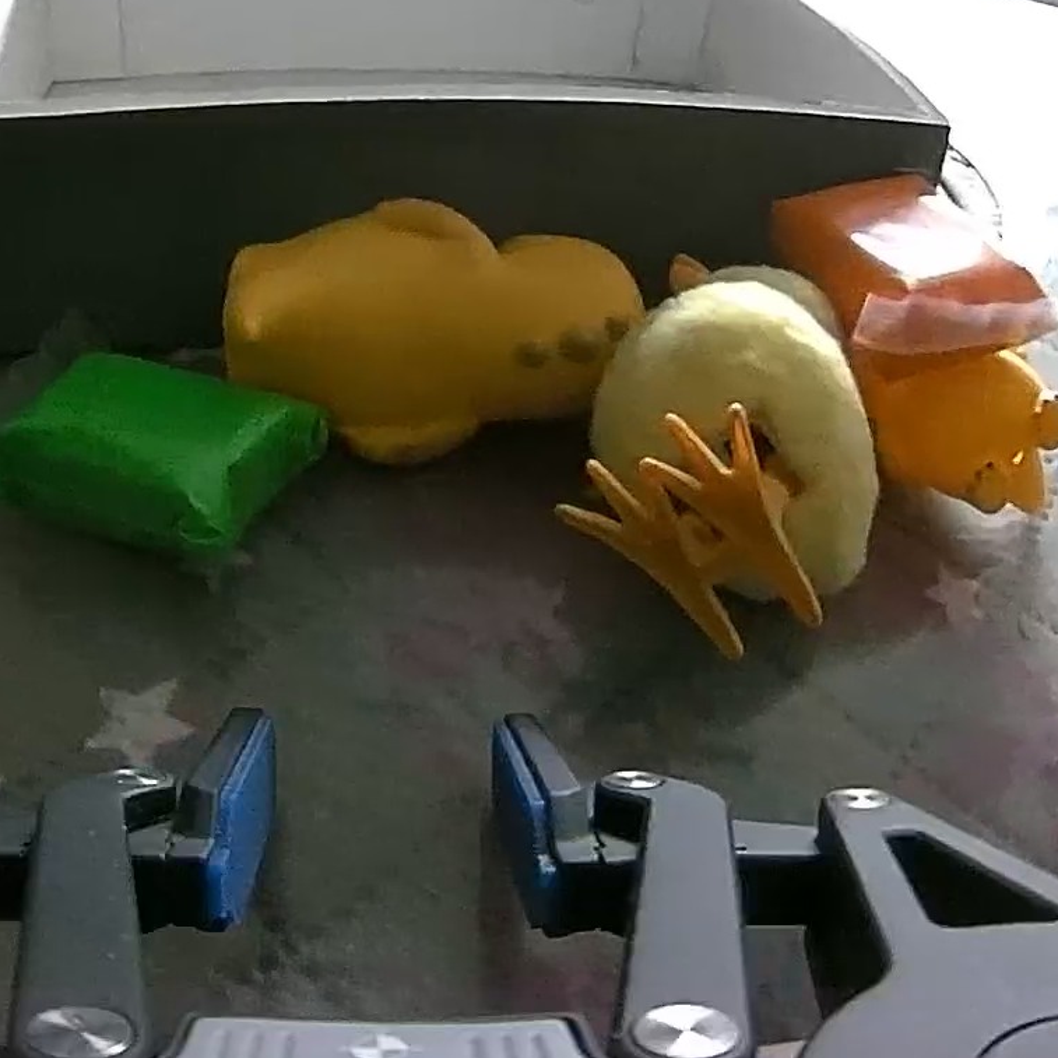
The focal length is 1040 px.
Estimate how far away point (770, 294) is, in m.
0.190
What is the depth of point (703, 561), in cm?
17.8
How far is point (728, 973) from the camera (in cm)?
6.8
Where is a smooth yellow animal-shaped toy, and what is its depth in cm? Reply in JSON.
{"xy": [433, 327], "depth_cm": 21.1}
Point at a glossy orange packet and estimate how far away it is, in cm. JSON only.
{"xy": [910, 278], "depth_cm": 19.2}
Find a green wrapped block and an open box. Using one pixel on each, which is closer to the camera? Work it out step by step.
Green wrapped block: pixel (146, 453), depth ≈ 19.5 cm
Open box: pixel (127, 199), depth ≈ 22.7 cm
Comparison: 19.5 < 22.7
Closer to the camera: green wrapped block
